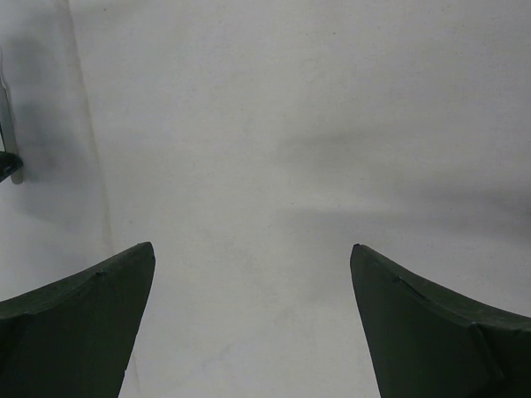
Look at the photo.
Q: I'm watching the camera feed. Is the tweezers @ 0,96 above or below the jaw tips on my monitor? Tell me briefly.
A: The tweezers @ 0,96 appears above the jaw tips in the picture.
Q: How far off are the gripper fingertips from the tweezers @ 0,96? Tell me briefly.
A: Measured at the fingertips, my distance to the tweezers @ 0,96 is 291 millimetres.
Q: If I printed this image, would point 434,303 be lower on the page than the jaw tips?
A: Yes.
